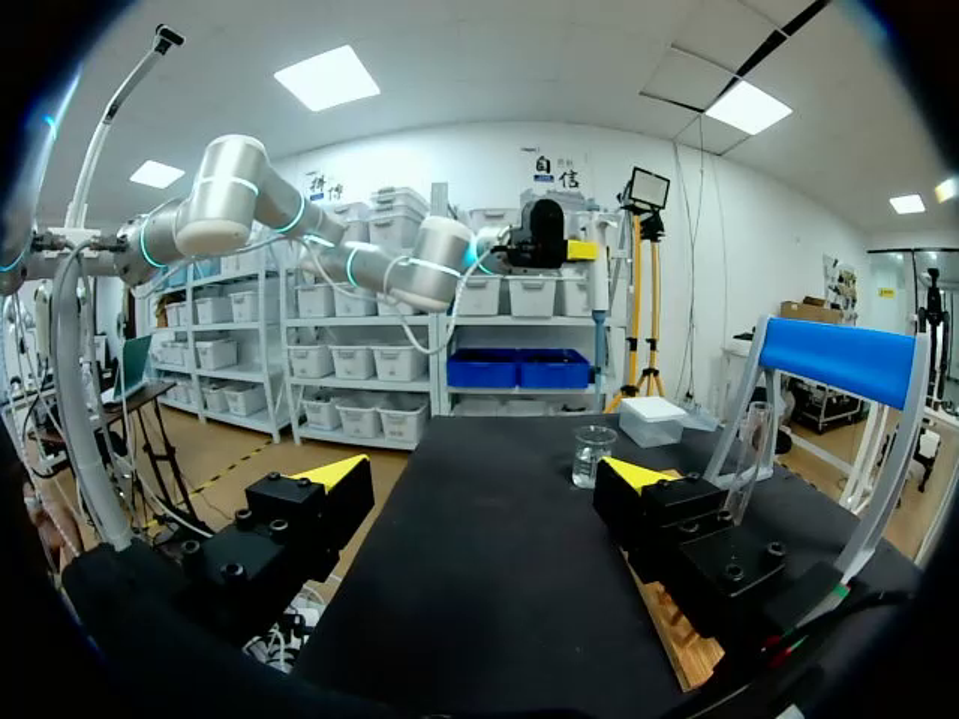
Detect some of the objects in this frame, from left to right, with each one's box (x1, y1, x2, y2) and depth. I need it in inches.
white storage bin: [223, 385, 267, 416], 85.5 in
white storage bin: [289, 345, 333, 379], 77.8 in
white storage bin: [297, 283, 336, 318], 77.6 in
white storage bin: [301, 394, 340, 431], 82.1 in
white storage bin: [330, 345, 375, 379], 77.9 in
white storage bin: [334, 285, 378, 318], 77.1 in
white storage bin: [334, 397, 381, 439], 78.8 in
white storage bin: [369, 207, 424, 250], 71.8 in
white storage bin: [372, 343, 427, 382], 76.3 in
white storage bin: [378, 397, 429, 442], 78.2 in
blue plastic bin: [447, 349, 518, 388], 72.8 in
white storage bin: [457, 274, 502, 316], 70.9 in
white storage bin: [508, 276, 557, 318], 68.9 in
blue plastic bin: [518, 349, 590, 389], 71.0 in
glass beaker: [572, 425, 617, 488], 16.1 in
white storage bin: [619, 397, 686, 448], 21.0 in

